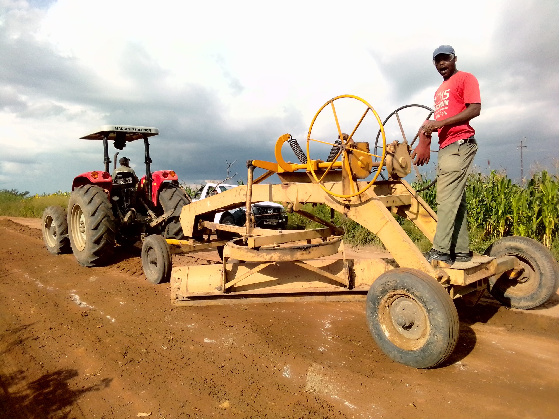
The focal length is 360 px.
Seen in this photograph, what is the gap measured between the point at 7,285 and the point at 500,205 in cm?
891

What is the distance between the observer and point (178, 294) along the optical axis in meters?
4.20

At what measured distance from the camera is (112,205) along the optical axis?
6285 millimetres

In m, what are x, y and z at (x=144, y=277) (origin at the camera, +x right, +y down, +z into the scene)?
(-2.10, 1.06, 5.65)

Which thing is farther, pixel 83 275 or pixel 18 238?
pixel 18 238

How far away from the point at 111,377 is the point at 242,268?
1863 millimetres

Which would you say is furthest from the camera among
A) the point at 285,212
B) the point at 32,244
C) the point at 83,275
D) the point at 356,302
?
the point at 285,212

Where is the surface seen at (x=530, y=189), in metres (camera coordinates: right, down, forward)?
(5.15, -0.41, 7.46)

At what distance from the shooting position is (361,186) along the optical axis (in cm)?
349

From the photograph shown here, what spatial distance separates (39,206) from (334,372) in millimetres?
19136

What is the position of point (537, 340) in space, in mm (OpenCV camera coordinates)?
(2461, 1249, 3467)

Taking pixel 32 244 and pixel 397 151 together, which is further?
pixel 32 244

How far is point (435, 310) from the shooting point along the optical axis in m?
2.61

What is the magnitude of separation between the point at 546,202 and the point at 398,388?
622 centimetres

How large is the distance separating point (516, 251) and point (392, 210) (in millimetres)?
1329

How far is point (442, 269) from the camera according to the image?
298 centimetres

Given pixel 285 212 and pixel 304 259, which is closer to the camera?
pixel 304 259

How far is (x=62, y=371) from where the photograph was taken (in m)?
2.83

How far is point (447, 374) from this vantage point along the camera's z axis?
2732mm

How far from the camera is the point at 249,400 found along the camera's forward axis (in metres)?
2.46

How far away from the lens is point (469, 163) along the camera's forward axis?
3.33 m

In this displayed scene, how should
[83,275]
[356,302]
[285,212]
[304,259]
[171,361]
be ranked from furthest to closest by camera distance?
[285,212] > [83,275] > [356,302] > [304,259] > [171,361]

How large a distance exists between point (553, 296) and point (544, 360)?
1182mm
